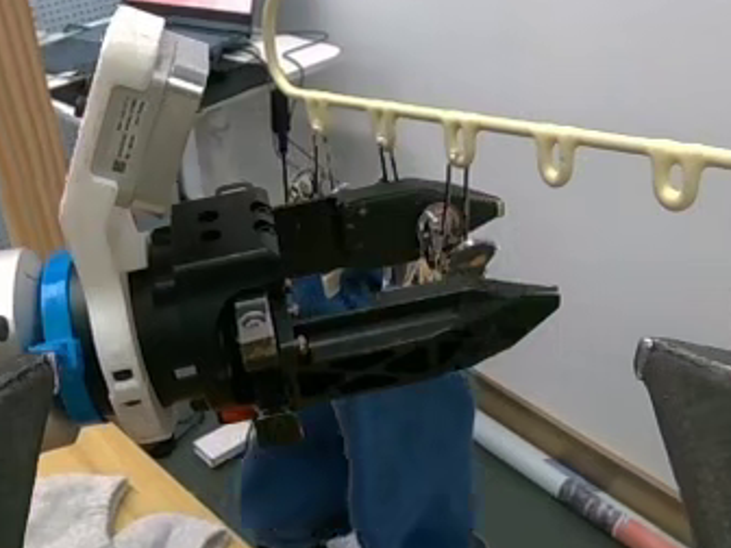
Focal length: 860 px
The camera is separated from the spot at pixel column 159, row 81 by 198 mm.
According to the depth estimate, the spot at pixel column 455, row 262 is 251 mm from the camera.
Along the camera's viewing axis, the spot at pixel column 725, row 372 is 94 mm out.
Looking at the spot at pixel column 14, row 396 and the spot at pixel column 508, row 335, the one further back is the spot at pixel column 508, row 335.
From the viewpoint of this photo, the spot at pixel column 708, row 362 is 98 mm away.
